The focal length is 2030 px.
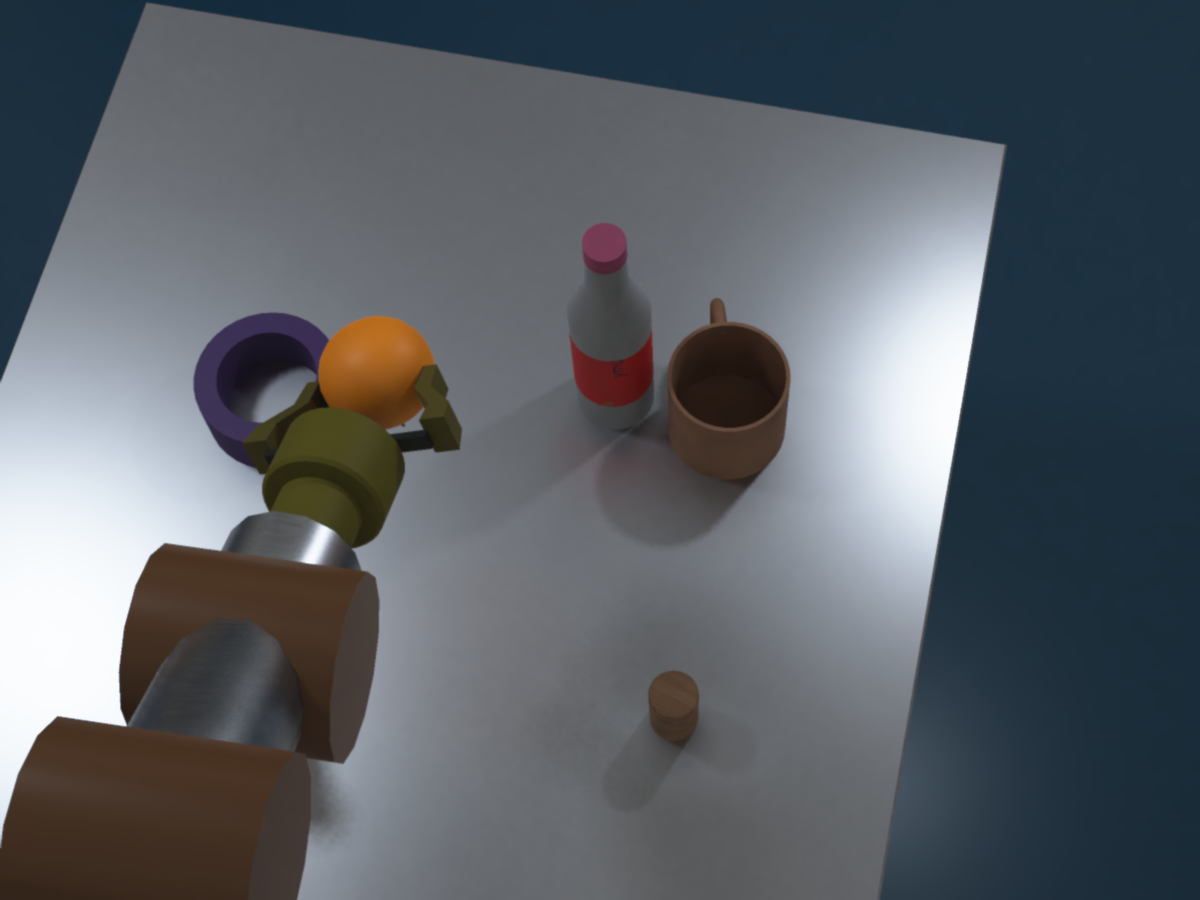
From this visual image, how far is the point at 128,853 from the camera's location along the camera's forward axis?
89.0cm

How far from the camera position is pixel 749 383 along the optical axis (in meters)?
1.560

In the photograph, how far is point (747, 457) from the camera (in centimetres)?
150.0

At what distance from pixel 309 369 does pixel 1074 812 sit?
106.5 centimetres

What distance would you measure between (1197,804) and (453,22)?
1.348 m

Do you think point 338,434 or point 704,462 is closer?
point 338,434

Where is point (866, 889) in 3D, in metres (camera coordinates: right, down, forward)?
(0.184, 0.303, 1.400)

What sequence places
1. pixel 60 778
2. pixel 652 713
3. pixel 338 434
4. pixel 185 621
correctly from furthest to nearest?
1. pixel 652 713
2. pixel 338 434
3. pixel 185 621
4. pixel 60 778

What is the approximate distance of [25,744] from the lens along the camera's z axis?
146.7cm

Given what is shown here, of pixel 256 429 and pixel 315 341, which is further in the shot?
pixel 315 341

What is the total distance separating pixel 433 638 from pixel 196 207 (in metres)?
0.426

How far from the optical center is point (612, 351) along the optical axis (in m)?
1.435

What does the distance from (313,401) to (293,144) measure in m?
0.466

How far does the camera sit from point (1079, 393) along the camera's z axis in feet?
7.896

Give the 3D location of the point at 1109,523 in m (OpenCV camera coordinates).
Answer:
(0.587, 0.085, 2.337)

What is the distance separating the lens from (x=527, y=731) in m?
1.456

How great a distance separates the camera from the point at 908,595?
4.881ft
